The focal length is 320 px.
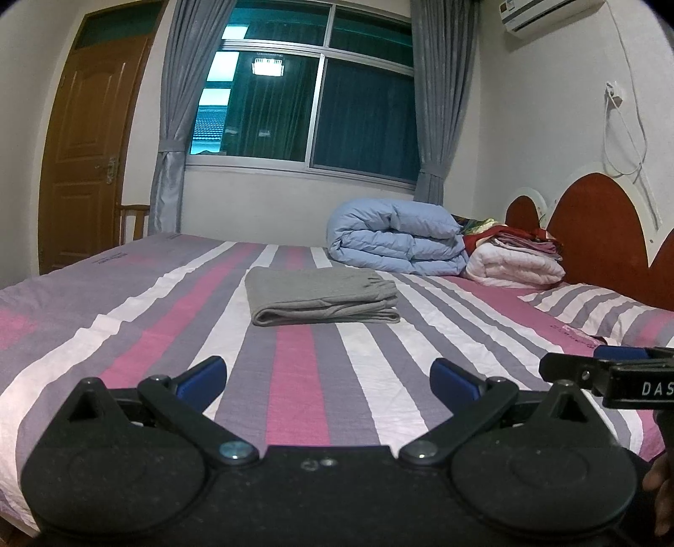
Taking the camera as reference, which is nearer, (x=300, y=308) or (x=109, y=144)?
(x=300, y=308)

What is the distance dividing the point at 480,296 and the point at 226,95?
1.91 meters

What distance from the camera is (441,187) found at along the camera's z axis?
1.95 m

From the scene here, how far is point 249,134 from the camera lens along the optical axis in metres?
1.81

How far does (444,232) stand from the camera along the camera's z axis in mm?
1117

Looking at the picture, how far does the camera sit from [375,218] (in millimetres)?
1107

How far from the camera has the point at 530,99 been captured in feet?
4.40

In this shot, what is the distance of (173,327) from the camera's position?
43.5 cm

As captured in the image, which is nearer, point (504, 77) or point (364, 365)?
point (364, 365)

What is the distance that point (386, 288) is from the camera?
2.066 feet

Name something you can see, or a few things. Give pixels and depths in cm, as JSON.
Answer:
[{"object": "folded blue duvet", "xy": [396, 238], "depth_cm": 113.4}, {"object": "red headboard", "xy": [598, 236], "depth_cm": 94.1}, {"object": "striped bed", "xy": [169, 320], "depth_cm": 45.8}, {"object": "striped pillow", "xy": [598, 307], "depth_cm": 68.0}]

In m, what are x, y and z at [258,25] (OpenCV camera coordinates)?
(-0.512, -1.848, 1.588)

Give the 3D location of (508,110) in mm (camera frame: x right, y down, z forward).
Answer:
(1161, -1159, 1573)

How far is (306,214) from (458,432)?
1.96 metres

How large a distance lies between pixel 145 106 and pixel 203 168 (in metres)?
0.64

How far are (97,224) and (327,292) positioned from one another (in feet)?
6.25

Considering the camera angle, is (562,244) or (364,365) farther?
(562,244)

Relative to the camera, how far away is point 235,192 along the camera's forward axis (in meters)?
1.83
